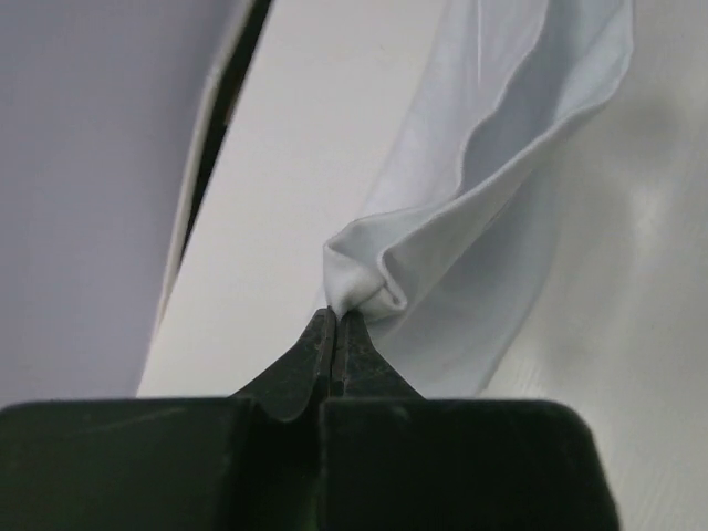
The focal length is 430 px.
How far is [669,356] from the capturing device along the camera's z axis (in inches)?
11.13

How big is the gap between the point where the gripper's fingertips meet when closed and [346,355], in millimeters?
50

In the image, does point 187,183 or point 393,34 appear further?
point 187,183

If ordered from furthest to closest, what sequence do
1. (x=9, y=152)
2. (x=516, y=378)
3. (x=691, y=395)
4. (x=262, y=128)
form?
1. (x=262, y=128)
2. (x=9, y=152)
3. (x=516, y=378)
4. (x=691, y=395)

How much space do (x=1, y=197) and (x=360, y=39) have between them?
0.396 metres

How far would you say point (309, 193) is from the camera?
47.6cm

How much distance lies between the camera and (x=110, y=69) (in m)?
0.460

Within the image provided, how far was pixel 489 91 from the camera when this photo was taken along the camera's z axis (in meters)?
0.325

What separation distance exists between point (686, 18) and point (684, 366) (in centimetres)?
24.7

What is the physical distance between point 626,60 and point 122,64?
0.485 meters

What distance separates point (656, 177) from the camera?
0.991 ft

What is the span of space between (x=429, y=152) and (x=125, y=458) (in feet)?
1.131

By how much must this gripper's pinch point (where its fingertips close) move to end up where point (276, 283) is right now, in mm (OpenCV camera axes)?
(-84, -3, 331)

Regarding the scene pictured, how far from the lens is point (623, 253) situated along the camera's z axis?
1.004 feet

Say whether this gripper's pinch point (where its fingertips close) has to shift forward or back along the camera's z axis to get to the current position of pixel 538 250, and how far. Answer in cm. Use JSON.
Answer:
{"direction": "forward", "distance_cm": 18.3}

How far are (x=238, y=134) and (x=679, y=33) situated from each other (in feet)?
1.502

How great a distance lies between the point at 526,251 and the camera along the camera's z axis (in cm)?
33.4

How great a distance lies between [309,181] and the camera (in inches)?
18.84

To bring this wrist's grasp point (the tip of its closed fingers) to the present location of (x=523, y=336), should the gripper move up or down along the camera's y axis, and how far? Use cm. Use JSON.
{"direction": "down", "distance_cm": 3.4}

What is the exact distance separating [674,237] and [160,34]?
0.548 meters

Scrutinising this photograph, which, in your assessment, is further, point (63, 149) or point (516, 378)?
point (63, 149)

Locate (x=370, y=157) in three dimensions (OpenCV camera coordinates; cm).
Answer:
(1.3, -11.6, 43.9)

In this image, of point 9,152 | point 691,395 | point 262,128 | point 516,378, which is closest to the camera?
point 691,395

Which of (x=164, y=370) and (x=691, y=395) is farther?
(x=164, y=370)

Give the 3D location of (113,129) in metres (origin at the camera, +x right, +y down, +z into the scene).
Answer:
(-0.274, -0.159, 0.481)

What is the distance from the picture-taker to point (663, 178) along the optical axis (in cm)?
30.0

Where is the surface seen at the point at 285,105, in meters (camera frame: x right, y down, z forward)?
(-0.085, -0.199, 0.518)
